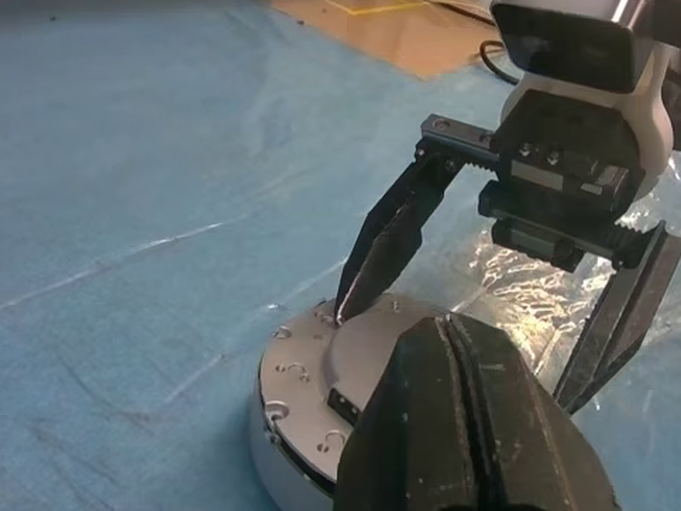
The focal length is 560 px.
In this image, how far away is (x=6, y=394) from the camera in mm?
176

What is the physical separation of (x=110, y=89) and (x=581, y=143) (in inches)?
12.09

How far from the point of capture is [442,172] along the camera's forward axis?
0.215m

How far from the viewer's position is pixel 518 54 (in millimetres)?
177

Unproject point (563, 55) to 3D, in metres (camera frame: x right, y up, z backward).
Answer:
(0.067, 0.060, -0.165)

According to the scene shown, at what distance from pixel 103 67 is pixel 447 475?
41.3cm

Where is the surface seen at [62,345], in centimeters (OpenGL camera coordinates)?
(-9.7, -3.2, -19.7)

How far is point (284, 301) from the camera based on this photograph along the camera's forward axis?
0.797 ft

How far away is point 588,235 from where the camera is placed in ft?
0.621

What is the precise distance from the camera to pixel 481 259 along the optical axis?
0.308 m

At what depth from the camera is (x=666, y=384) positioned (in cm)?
25.6

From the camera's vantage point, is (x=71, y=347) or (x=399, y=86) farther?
(x=399, y=86)

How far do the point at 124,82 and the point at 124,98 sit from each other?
26mm

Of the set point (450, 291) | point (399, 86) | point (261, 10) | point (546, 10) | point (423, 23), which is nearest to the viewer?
point (546, 10)

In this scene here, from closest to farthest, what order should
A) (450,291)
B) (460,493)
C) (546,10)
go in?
(460,493) → (546,10) → (450,291)

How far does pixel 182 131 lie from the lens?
346 mm

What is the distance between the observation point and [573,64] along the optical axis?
16.6cm

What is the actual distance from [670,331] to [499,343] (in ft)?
0.874

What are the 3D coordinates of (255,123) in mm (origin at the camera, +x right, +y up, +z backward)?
(-56, 87, -376)

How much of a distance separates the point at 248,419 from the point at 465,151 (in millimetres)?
123

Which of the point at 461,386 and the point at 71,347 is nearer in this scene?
the point at 461,386

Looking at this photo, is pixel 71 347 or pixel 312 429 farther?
pixel 71 347

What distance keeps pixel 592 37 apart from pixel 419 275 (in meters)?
0.154
